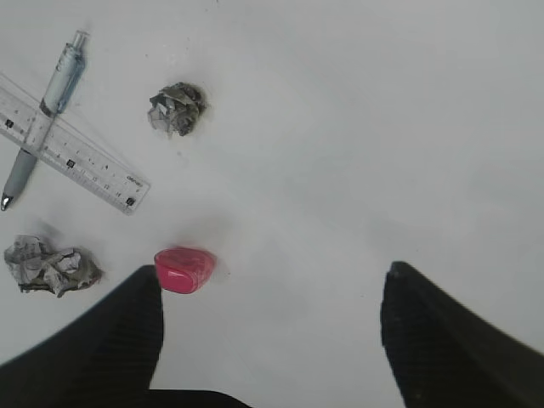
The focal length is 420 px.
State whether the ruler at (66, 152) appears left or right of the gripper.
Left, judging by the image.
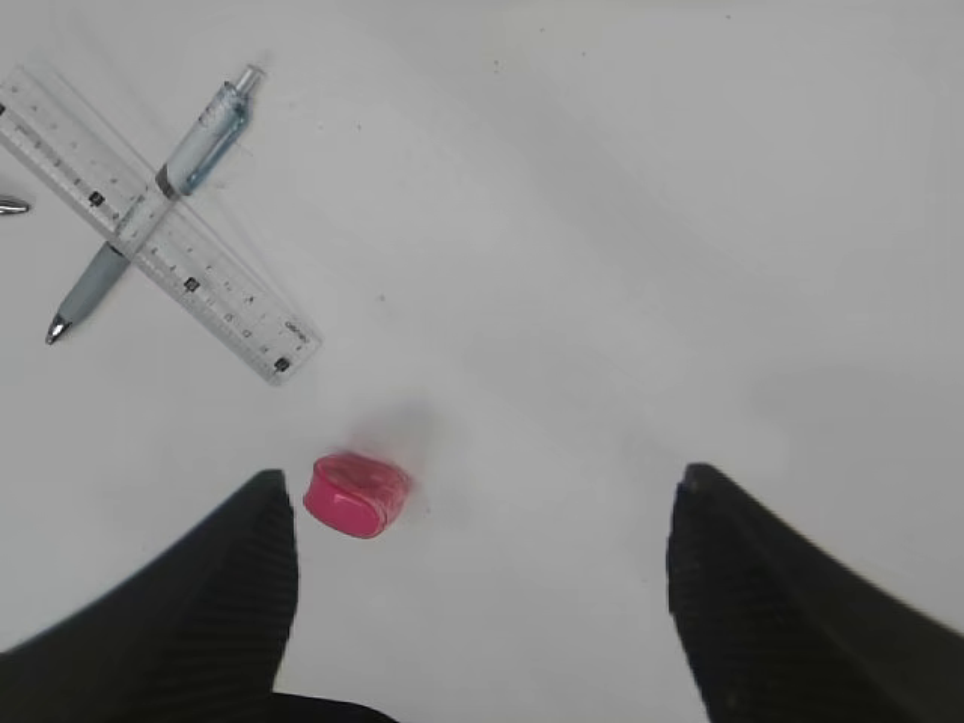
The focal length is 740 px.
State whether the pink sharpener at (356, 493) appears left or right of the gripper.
Left, judging by the image.
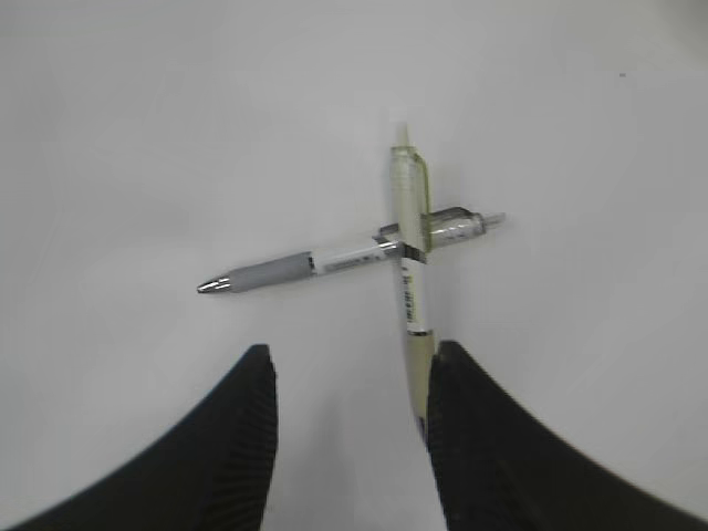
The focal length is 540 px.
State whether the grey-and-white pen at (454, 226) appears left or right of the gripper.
Right, judging by the image.
